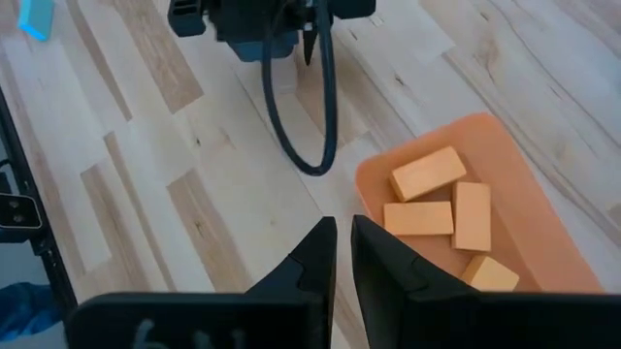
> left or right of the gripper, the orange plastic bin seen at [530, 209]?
Right.
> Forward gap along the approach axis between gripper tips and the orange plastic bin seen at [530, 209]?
168 mm.
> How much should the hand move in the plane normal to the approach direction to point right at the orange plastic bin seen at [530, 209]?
193 mm to the right and 76 mm down.
